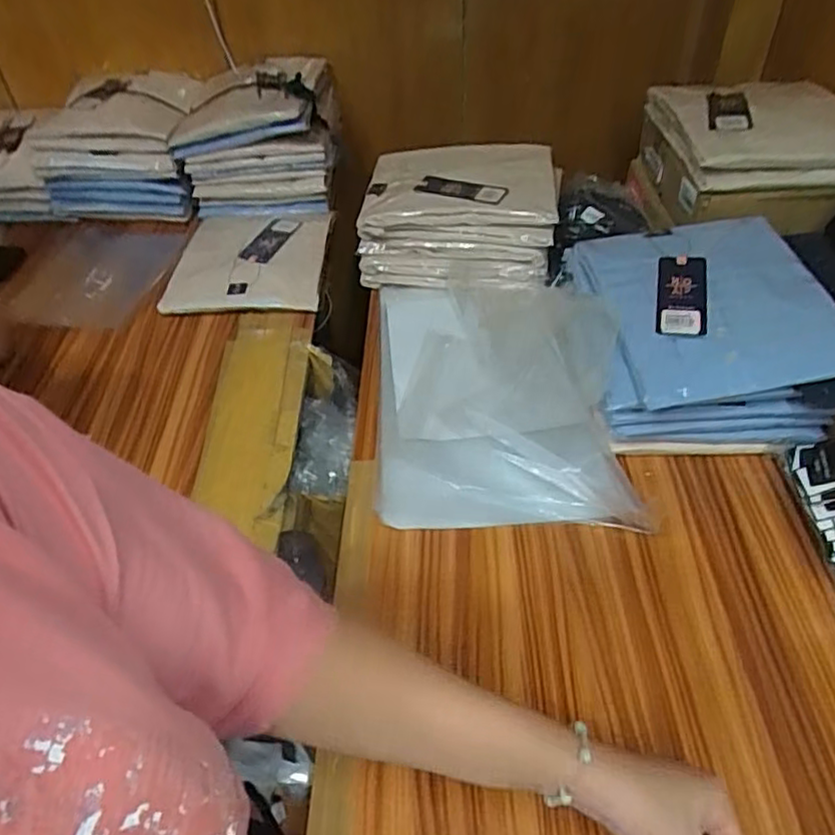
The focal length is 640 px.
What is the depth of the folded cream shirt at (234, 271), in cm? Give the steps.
Opposite edges: (158, 311), (331, 217)
Actual span ≈ 28.8 cm
Span in the image = sqrt((331 - 158)^2 + (311 - 217)^2) = 197 px
Distance = focal length * actual span / span in the image = 640 * 28.8 / 197 = 93.6 cm
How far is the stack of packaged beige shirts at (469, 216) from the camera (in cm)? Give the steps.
Opposite edges: (357, 216), (558, 216)
Actual span ≈ 28.2 cm
Span in the image = 558 - 357 = 201 px
Distance = focal length * actual span / span in the image = 640 * 28.2 / 201 = 89.8 cm
